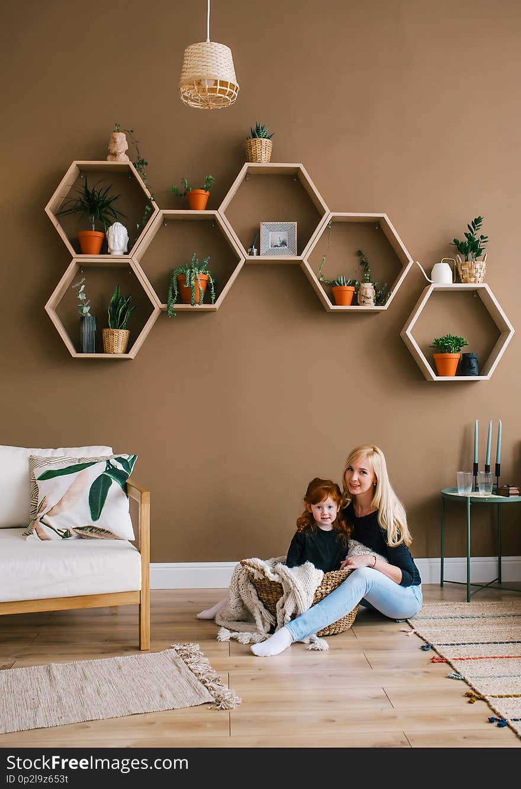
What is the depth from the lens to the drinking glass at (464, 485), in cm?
368.2
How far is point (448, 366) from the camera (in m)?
3.816
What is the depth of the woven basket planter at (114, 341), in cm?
365.6
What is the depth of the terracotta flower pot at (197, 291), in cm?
369.1
